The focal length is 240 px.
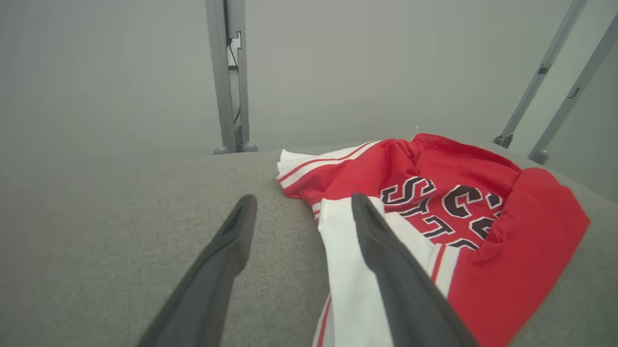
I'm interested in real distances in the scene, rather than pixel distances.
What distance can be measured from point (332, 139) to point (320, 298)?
0.577m

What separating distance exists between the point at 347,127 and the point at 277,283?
587 millimetres

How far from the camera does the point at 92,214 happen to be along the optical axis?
8.24 inches

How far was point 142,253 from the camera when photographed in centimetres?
17.8

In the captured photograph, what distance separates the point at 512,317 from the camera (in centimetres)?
15.5

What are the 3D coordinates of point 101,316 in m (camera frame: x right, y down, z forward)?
(-0.127, 0.083, 0.138)

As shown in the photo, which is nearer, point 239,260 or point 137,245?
point 239,260

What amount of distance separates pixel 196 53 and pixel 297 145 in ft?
1.054

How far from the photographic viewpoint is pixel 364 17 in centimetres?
53.2

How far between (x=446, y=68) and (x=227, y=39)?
59.1 centimetres

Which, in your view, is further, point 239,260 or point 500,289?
point 500,289

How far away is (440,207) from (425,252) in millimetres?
76

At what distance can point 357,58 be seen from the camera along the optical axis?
581mm

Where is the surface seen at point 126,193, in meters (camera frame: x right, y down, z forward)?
(-0.189, 0.012, 0.240)

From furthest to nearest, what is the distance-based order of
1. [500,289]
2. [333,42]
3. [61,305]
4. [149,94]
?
1. [333,42]
2. [149,94]
3. [500,289]
4. [61,305]

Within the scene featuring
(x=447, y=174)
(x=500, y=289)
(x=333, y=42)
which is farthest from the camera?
(x=333, y=42)

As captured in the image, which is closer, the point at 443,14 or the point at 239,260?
the point at 239,260

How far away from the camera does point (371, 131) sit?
721mm

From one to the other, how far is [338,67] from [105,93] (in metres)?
0.502

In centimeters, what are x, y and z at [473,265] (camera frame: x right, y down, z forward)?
(12.6, 6.4, 17.7)

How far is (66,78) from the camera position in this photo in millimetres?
417

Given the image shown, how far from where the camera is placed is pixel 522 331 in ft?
0.510

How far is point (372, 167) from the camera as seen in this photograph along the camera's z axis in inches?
9.28
